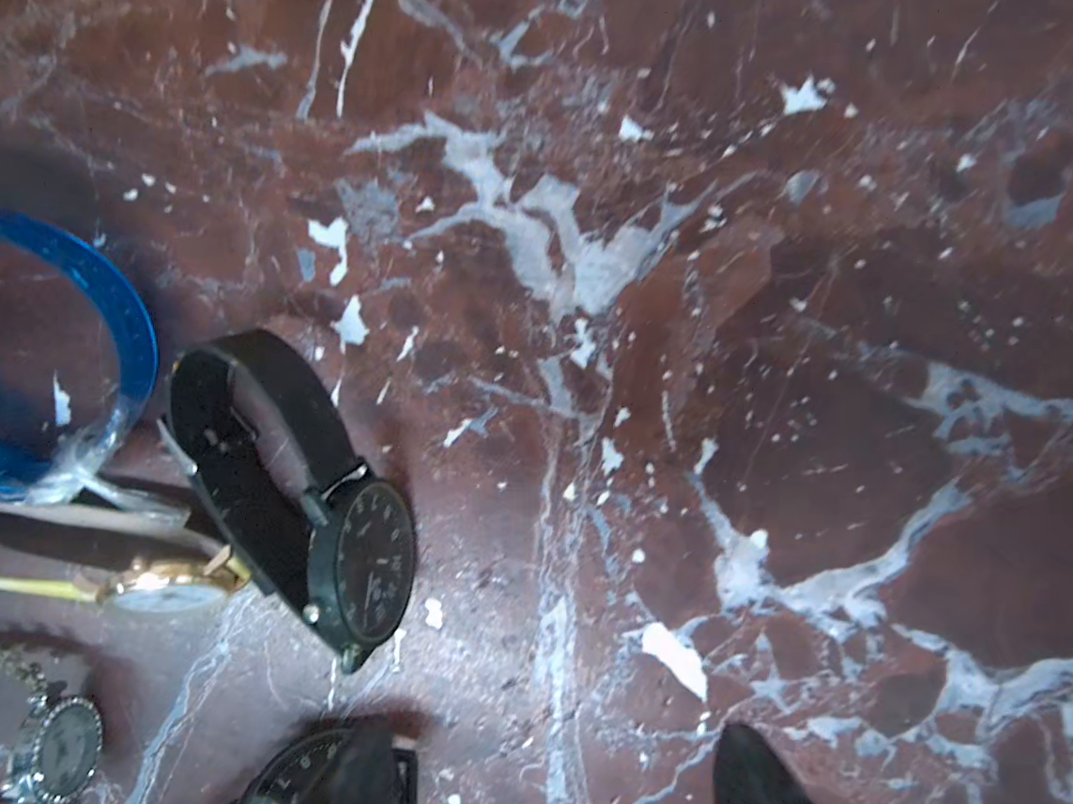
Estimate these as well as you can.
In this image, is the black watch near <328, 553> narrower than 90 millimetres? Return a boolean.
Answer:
True
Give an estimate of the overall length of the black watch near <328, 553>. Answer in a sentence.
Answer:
That's around 86 millimetres.
